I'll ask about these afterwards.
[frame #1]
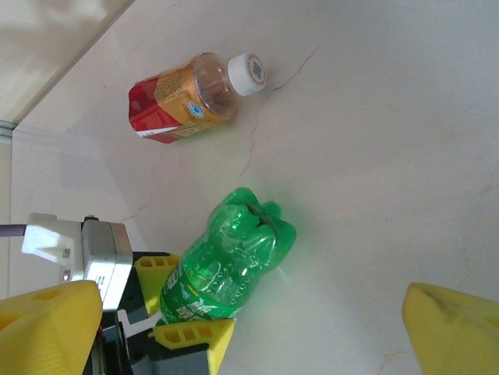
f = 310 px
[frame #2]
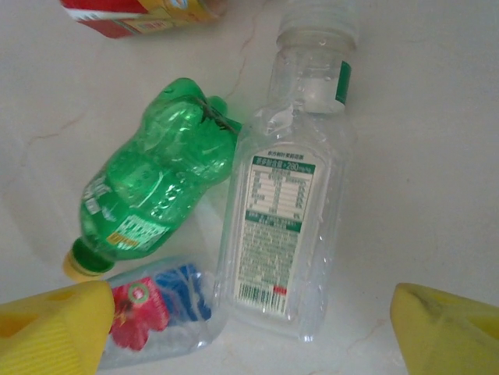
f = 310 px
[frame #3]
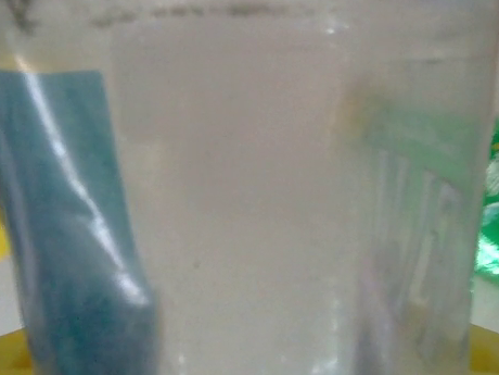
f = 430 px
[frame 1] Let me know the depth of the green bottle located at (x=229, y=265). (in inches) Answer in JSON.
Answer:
{"value_in": 7.9}
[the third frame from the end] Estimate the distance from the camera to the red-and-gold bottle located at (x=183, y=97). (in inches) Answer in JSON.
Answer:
{"value_in": 9.7}
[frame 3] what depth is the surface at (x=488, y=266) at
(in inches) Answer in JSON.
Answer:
{"value_in": 6.6}
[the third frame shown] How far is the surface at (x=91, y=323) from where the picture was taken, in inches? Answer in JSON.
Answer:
{"value_in": 3.0}
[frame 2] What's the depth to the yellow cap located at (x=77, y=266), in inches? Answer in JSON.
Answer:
{"value_in": 8.2}
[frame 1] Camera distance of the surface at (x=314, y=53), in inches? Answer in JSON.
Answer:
{"value_in": 9.4}
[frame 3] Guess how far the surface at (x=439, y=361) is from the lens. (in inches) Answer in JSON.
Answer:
{"value_in": 2.9}
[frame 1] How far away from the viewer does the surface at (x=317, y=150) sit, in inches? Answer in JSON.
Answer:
{"value_in": 9.1}
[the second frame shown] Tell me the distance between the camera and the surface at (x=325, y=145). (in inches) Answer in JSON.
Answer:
{"value_in": 5.4}
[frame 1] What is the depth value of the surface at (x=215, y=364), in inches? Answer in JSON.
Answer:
{"value_in": 8.0}
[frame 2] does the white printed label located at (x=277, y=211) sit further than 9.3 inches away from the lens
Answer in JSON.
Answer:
{"value": false}
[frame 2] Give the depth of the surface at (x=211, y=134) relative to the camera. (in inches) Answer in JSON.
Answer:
{"value_in": 6.3}
